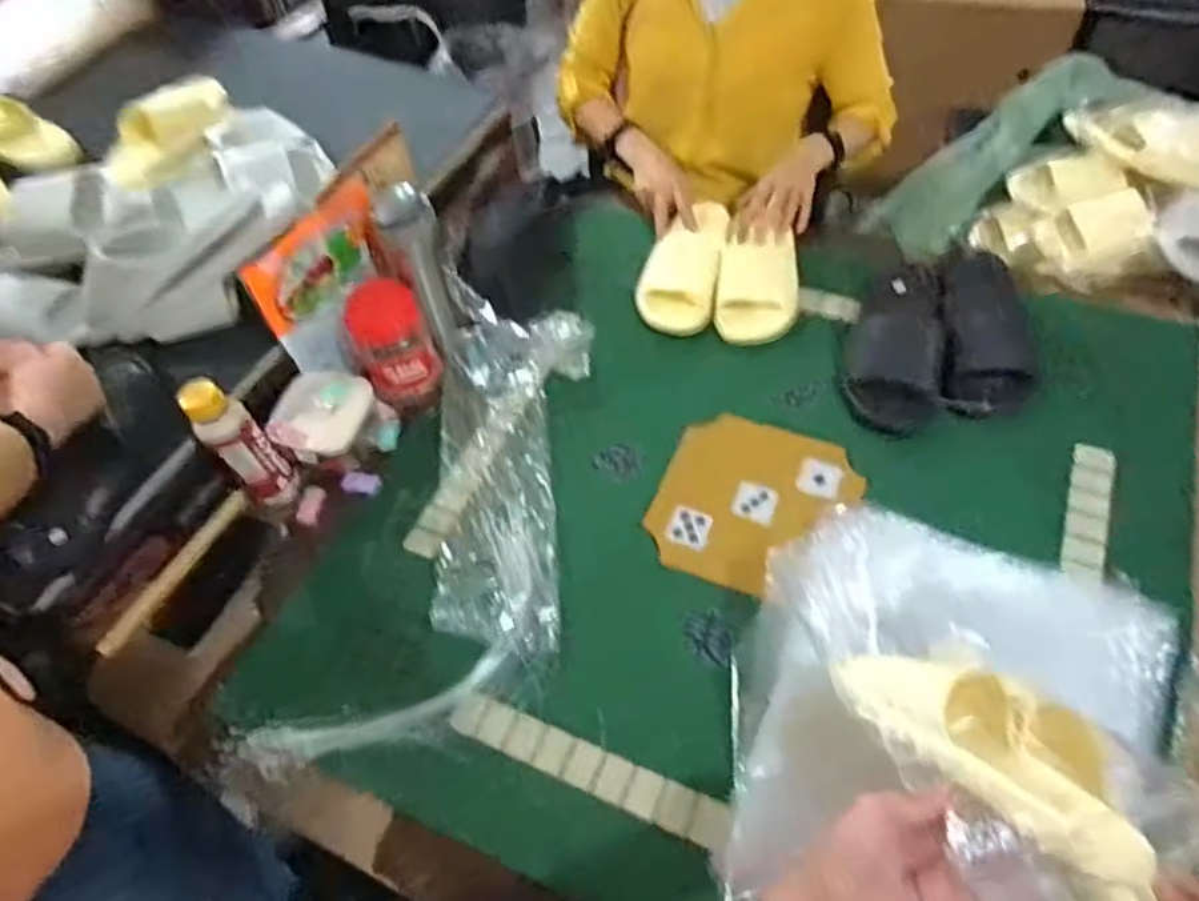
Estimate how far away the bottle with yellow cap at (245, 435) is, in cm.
87.3
